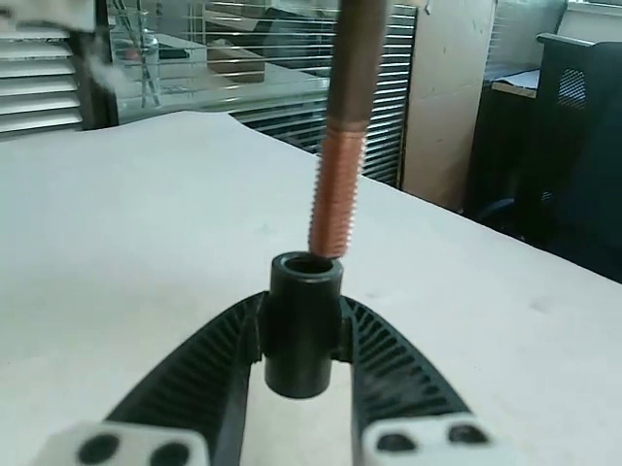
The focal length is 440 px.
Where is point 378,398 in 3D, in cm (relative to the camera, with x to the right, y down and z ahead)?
(1.2, 3.3, 8.8)

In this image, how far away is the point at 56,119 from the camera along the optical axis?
0.639 metres

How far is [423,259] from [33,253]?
1.040ft

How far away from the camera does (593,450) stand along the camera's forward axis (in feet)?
0.786

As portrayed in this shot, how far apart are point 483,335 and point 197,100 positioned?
0.730m

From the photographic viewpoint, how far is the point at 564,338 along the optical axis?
0.316 metres

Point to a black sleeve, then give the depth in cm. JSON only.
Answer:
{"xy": [302, 325], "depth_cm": 12.2}

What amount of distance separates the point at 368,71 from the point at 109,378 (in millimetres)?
231

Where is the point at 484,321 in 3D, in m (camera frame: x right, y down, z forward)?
(0.121, 0.065, 0.324)

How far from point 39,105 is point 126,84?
0.517 ft

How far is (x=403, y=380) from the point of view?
3.70 inches

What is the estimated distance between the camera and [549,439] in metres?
0.244

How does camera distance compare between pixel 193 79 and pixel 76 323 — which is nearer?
pixel 76 323

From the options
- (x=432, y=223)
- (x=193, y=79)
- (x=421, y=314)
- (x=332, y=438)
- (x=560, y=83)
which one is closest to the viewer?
(x=332, y=438)

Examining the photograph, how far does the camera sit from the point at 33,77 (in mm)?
616

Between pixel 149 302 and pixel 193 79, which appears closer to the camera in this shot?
pixel 149 302

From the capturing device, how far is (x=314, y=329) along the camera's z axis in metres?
0.123

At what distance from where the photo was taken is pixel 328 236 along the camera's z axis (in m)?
0.118
